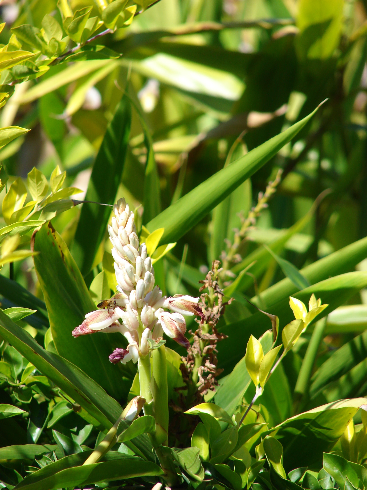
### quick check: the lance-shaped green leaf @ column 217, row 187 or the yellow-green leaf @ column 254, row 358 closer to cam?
yellow-green leaf

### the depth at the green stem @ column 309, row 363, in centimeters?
42.5

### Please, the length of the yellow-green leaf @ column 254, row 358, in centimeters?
3.0

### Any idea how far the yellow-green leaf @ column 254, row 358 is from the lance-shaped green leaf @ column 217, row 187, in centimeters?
13.6

